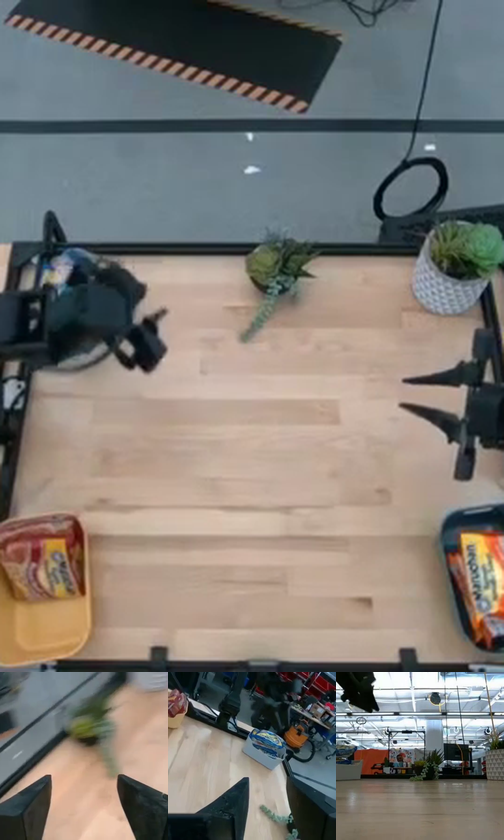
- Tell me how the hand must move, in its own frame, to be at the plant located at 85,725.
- 0.022 m right / 0.004 m up / 0.264 m forward
